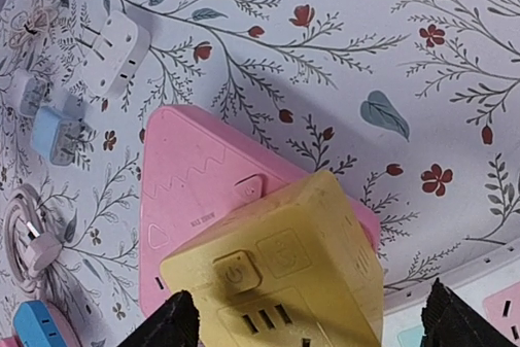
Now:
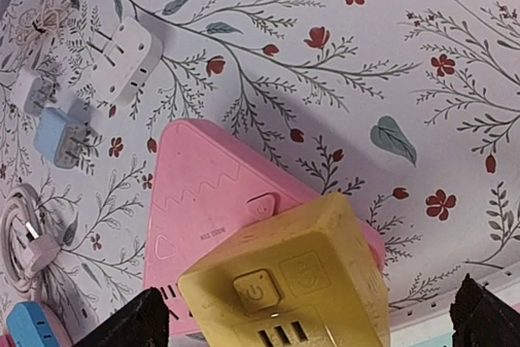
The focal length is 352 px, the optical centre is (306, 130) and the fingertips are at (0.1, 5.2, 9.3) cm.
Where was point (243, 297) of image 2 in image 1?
[223, 281]
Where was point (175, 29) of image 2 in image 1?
[162, 18]
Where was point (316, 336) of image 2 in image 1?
[301, 319]
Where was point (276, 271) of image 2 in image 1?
[254, 251]
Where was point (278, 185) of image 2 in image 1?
[265, 166]
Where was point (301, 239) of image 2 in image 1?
[277, 217]
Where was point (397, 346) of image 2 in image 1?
[397, 329]
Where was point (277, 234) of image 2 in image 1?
[256, 214]
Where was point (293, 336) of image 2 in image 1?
[278, 320]
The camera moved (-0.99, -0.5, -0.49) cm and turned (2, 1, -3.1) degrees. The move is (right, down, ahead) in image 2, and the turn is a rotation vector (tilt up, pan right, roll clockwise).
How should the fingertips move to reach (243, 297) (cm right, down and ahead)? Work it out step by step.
In image 1: (223, 281)
Lens distortion: large, but it mostly cancels out here
With the camera's turn undone = (223, 281) rotated by (-2, -1, 3.1) degrees = (207, 291)
Disparity in x = 207 − 243 = -36 px
Pixels from centre = 207 − 306 = -99 px
Depth = (focal length × move right − pixels from centre × move ahead) / disparity = (352 × (-0.99) − (-99) × (-0.49)) / (-36) = (-348.48 − 48.51) / (-36) = -396.99 / (-36) = 11.0 cm
Right of the camera ≈ -2.2 cm
Down from the camera ≈ 5.7 cm
From the fingertips = (right, down, depth) − fingertips = (-2.2, 5.7, 11.0) − (0.1, 5.2, 9.3) = (-2.3, 0.5, 1.7) cm
Is that point where the fingertips would close? maybe
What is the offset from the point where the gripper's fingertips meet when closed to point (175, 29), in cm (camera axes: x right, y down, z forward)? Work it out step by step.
In image 1: (162, 18)
Lens distortion: too large to triangulate
Estimated depth ≈ 25.6 cm
Right of the camera ≈ -10.3 cm
Down from the camera ≈ -8.0 cm
From the fingertips = (right, down, depth) − fingertips = (-10.3, -8.0, 25.6) − (0.1, 5.2, 9.3) = (-10.4, -13.2, 16.3) cm
Is that point where the fingertips would close? no
